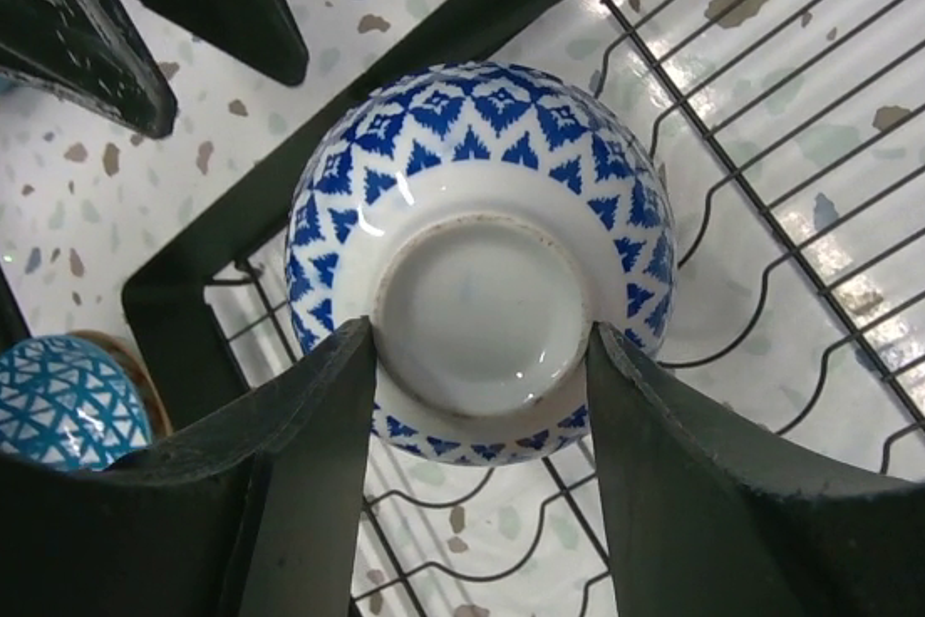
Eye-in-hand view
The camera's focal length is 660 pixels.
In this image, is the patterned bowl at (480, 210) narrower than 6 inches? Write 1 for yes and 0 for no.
1
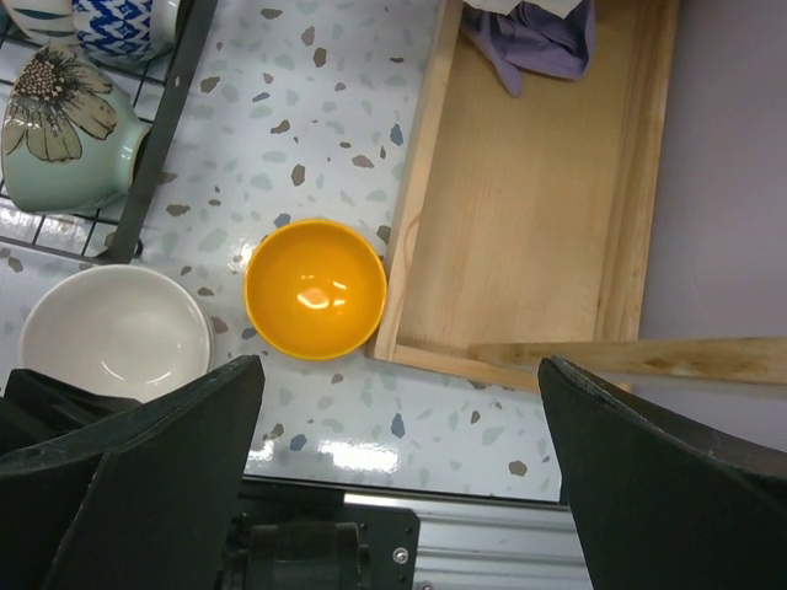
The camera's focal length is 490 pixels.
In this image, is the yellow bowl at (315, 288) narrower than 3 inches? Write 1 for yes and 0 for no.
0
